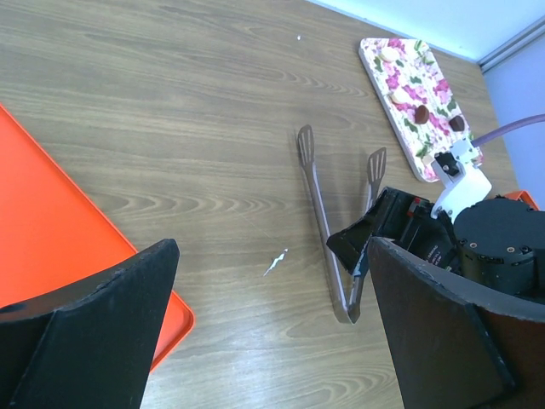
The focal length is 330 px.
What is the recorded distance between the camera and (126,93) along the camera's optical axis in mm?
396

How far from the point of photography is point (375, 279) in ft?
0.458

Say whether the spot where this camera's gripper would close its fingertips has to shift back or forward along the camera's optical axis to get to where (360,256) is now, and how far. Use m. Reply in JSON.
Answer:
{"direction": "forward", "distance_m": 0.202}

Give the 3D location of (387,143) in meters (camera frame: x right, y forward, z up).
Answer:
(0.195, 0.578, 0.111)

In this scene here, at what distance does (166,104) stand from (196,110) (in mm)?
37

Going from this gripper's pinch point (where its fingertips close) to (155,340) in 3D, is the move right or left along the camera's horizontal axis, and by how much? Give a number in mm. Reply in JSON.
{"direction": "left", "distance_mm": 43}

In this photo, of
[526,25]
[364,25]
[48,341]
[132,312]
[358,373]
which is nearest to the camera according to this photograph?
[48,341]

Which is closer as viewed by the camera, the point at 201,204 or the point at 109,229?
the point at 109,229

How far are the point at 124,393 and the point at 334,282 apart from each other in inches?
14.63

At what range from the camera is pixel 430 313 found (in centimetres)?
9.1

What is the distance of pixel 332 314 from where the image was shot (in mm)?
431

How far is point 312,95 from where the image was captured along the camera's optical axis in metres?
0.534

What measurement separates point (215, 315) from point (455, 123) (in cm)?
60.7

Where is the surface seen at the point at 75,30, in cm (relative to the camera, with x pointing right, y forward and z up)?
(-23.8, 39.2, 21.0)

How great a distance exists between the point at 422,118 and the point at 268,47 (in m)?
0.320

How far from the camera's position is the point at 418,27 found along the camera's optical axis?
723mm

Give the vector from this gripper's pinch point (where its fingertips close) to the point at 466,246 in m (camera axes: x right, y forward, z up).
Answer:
(0.162, 0.128, -0.016)

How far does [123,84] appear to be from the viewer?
1.305 feet

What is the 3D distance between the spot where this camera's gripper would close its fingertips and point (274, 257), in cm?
27.3

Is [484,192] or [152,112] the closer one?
[484,192]

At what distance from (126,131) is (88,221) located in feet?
0.372

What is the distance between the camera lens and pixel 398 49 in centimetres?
67.4

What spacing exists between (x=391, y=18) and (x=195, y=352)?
721 millimetres

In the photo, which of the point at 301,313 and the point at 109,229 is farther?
the point at 301,313

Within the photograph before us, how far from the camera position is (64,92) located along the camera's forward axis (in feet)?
1.194

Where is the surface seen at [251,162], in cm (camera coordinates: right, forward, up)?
(-3.2, 44.4, 6.0)

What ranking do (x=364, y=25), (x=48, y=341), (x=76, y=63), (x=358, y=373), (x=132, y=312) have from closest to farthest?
1. (x=48, y=341)
2. (x=132, y=312)
3. (x=76, y=63)
4. (x=358, y=373)
5. (x=364, y=25)
